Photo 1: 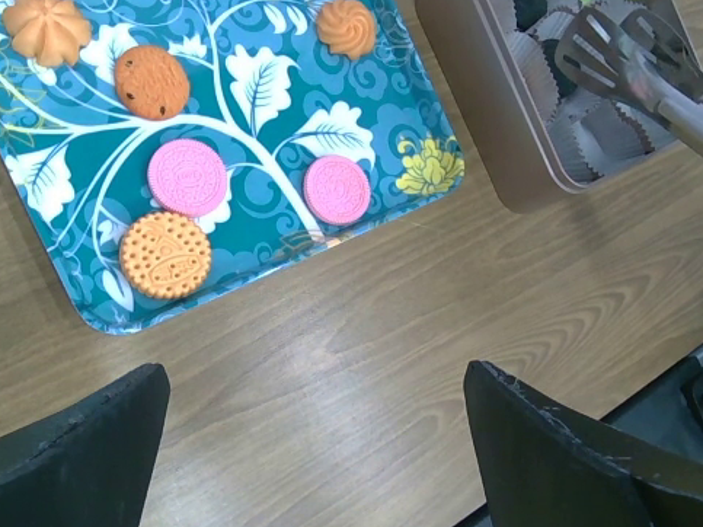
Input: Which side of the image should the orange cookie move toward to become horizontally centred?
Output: right
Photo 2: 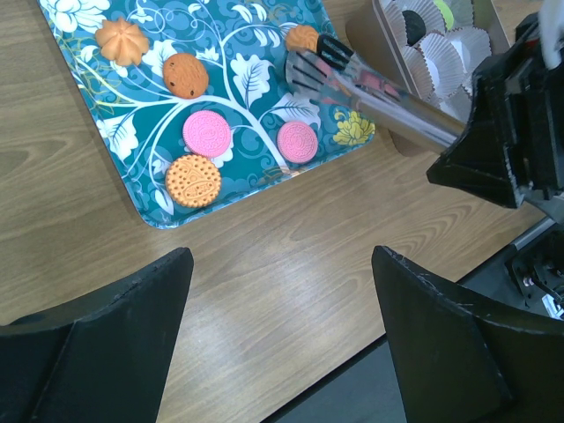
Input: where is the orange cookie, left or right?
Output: left
